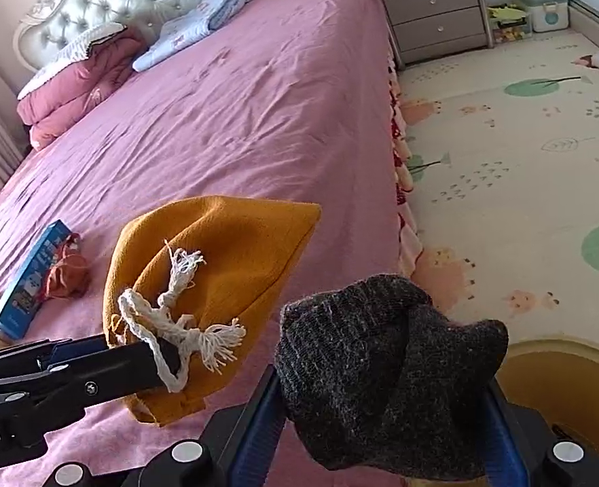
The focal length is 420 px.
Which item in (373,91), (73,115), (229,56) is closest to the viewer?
(373,91)

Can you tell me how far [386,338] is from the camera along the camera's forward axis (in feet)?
0.310

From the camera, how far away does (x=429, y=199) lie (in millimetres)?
1044

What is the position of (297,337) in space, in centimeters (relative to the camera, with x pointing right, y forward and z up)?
(-0.1, 10.7, -2.4)

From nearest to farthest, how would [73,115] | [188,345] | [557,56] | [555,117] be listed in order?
[188,345] → [555,117] → [557,56] → [73,115]

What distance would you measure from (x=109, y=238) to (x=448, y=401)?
51.0cm

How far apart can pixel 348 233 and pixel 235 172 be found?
14.6 centimetres

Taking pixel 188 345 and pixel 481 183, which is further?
pixel 481 183

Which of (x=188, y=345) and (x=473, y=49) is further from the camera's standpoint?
(x=473, y=49)

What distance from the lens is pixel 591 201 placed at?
80.4 centimetres

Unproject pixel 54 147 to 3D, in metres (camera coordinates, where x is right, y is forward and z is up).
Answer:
(-1.101, 1.588, 0.429)

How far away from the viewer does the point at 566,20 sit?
1.397 m

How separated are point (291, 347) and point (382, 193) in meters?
0.534

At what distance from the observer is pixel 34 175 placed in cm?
135.7

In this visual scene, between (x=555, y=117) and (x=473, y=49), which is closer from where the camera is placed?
(x=555, y=117)

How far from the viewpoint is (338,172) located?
1.557ft

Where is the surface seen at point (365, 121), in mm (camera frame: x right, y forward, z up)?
(104, 659, 201)

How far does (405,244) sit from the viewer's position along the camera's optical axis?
30.14 inches

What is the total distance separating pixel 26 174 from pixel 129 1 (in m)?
1.009

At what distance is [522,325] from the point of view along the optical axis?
702 millimetres

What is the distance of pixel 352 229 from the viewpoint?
1.534ft

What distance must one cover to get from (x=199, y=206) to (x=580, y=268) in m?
0.801

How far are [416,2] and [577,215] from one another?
1.144 metres
